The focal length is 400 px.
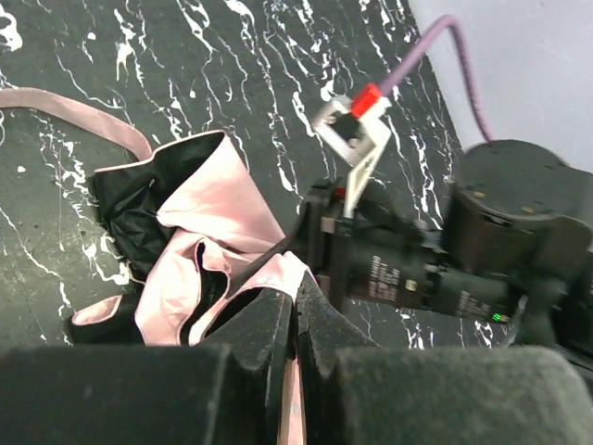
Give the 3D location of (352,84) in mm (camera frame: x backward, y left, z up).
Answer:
(-501, -70, 172)

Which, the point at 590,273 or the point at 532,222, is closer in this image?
the point at 532,222

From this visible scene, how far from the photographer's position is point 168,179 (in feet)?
1.044

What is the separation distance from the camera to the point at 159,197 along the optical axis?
12.52 inches

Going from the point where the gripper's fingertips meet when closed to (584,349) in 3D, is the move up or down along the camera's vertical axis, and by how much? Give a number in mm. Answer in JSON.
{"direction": "down", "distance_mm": 47}

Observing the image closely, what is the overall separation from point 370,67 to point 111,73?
0.326 meters

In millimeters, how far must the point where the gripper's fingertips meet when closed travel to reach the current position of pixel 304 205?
113

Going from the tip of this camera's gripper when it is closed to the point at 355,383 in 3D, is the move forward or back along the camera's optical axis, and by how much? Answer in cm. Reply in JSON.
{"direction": "back", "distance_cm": 11.6}

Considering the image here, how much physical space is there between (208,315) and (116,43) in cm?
24.1

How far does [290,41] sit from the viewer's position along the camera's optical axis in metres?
0.453

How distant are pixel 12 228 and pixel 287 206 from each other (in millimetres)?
232

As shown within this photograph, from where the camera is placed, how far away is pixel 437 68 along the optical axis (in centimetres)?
61.9

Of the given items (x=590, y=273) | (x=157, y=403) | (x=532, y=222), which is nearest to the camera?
(x=157, y=403)

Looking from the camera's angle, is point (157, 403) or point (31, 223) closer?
point (157, 403)

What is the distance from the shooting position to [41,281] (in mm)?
279

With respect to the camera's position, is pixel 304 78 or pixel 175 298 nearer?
pixel 175 298

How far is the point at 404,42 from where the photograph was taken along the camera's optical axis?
581 mm

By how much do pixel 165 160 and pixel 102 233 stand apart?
7.4cm

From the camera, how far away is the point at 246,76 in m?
0.410

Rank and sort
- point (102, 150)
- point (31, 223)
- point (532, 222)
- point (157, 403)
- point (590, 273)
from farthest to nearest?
point (102, 150), point (31, 223), point (590, 273), point (532, 222), point (157, 403)

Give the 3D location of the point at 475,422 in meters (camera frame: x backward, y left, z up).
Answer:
(-0.030, -0.014, -0.015)

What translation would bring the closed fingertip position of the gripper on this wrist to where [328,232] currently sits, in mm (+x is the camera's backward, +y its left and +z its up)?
(-95, -21, 13)

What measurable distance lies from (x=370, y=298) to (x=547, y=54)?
467 mm

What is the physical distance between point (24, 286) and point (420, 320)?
418 mm

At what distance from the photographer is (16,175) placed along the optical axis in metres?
0.281

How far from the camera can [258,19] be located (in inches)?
17.00

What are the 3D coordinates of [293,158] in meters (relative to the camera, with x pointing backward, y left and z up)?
(-0.427, 0.003, 0.068)
